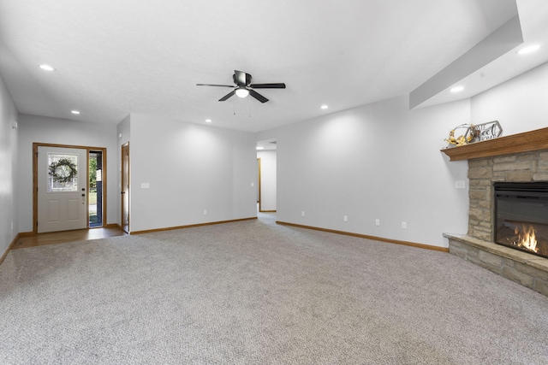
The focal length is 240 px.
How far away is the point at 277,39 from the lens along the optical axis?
2.60 m

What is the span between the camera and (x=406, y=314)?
2.11 meters

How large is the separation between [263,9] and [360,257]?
3.40 m

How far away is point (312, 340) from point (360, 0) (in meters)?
2.77

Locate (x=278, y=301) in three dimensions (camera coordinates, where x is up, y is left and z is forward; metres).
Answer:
(-1.15, -0.05, 2.34)

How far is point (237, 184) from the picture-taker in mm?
7105

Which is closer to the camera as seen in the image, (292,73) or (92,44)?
(92,44)

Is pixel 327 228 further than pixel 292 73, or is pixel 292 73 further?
pixel 327 228

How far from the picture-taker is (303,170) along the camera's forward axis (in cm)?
602

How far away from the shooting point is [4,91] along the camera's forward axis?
12.0 ft

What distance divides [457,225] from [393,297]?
2.32 meters

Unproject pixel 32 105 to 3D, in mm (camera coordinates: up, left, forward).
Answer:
(1518, 4749, 4750)

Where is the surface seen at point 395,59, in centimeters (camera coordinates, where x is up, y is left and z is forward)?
(156, -153, 305)

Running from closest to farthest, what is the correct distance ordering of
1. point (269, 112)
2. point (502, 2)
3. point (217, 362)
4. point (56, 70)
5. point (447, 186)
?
point (217, 362)
point (502, 2)
point (56, 70)
point (447, 186)
point (269, 112)

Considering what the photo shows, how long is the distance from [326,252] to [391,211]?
160 centimetres

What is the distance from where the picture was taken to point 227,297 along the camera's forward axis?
2.42 meters

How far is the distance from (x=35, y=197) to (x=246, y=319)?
6.30 metres

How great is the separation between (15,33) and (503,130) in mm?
5809

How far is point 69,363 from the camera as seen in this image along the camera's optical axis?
1.55 metres

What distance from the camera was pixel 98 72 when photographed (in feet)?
10.9

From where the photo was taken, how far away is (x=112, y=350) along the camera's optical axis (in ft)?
5.45

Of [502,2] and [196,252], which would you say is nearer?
[502,2]

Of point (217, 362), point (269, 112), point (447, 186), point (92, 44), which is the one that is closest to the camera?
point (217, 362)
